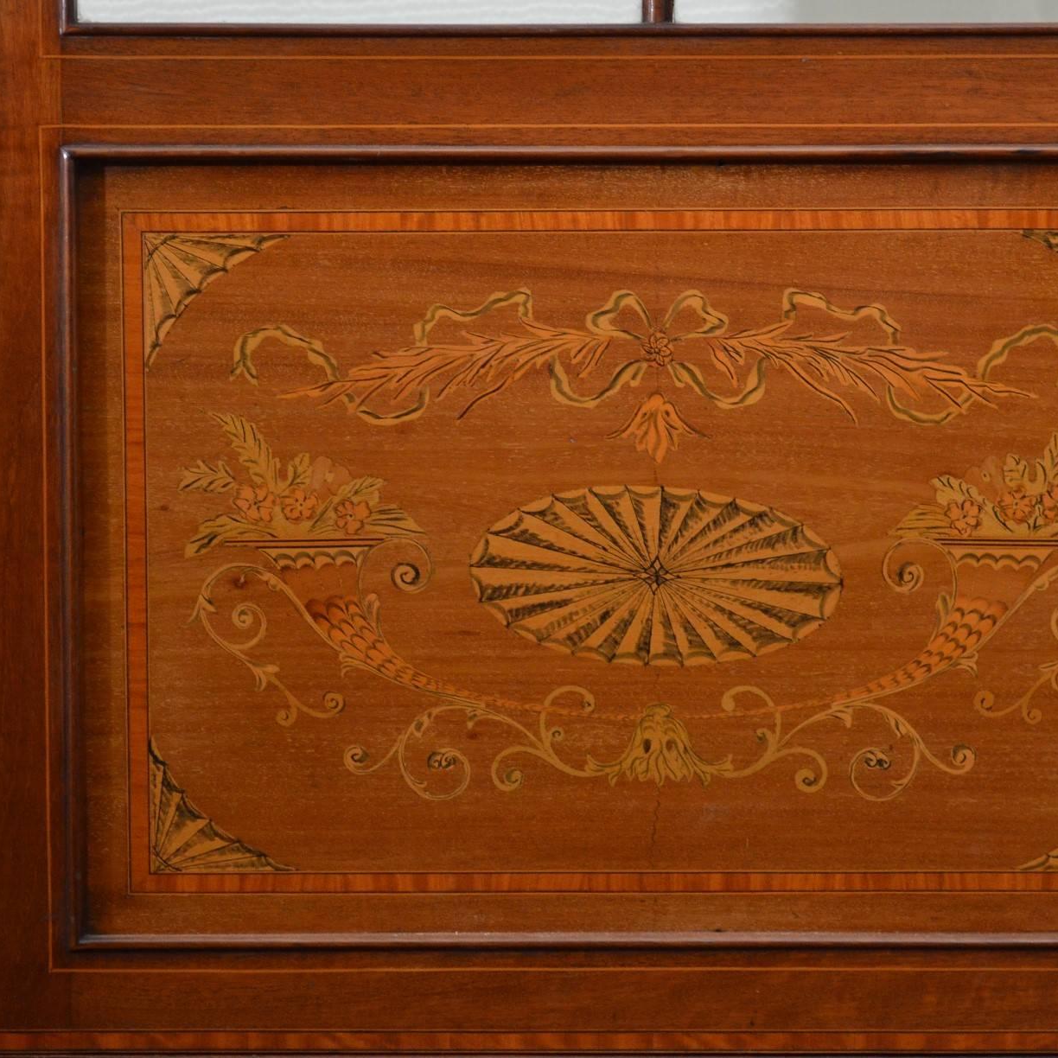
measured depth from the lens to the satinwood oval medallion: 0.927 metres
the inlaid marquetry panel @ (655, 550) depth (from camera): 0.927 metres
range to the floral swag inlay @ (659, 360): 0.924 metres
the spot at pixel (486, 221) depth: 0.920 metres
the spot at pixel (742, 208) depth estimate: 0.919 metres
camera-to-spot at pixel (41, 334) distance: 0.915 metres
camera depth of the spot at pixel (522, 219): 0.920 metres
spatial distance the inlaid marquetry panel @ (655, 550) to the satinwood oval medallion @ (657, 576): 0.010 metres
